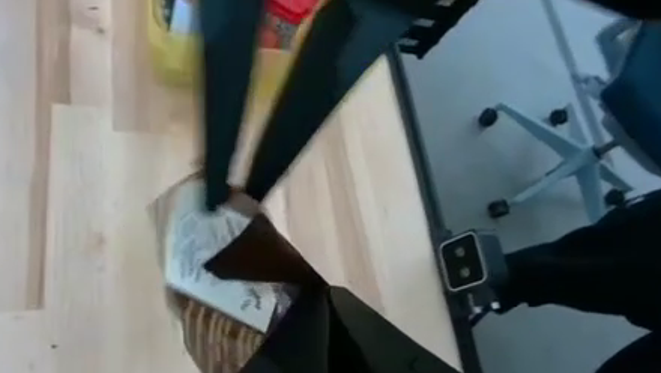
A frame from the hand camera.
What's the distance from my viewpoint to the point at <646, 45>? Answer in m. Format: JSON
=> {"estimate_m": 1.514}
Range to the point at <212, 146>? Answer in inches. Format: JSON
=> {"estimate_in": 4.1}
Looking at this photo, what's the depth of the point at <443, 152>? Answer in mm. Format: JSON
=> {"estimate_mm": 1759}
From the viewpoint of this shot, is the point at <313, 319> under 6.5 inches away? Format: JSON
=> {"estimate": true}
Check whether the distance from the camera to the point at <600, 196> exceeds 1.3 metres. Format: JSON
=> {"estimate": true}
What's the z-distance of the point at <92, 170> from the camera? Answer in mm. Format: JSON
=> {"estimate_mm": 341}
